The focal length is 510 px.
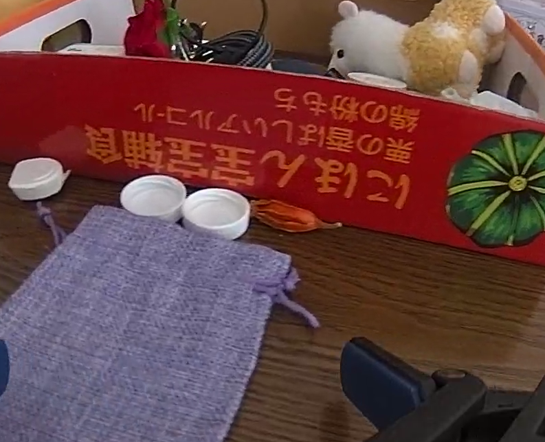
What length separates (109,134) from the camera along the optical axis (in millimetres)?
231

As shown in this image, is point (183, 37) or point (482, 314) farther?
point (183, 37)

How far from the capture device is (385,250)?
0.224m

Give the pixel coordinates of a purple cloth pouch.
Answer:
(135, 343)

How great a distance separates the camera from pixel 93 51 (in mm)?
294

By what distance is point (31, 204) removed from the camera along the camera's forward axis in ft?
0.766

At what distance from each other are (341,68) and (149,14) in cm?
15.2

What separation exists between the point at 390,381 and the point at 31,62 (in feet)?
0.676

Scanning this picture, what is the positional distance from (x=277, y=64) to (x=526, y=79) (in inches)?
6.52

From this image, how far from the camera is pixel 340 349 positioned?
0.589 feet

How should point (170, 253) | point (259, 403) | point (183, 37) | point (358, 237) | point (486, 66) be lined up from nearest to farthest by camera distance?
1. point (259, 403)
2. point (170, 253)
3. point (358, 237)
4. point (183, 37)
5. point (486, 66)

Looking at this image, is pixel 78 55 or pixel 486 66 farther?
pixel 486 66

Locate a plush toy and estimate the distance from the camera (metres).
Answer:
[423, 48], 0.312 metres

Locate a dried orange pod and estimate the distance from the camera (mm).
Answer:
(289, 216), 223 mm

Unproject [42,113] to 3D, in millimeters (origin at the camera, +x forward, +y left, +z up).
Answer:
(230, 112, 54)

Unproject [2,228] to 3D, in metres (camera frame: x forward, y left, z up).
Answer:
(0.216, 0.126, -0.004)

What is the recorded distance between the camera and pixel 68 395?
14.8 centimetres

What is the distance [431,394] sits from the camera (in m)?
0.094

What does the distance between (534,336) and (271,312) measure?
11.1 centimetres

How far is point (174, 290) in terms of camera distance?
18.7 centimetres
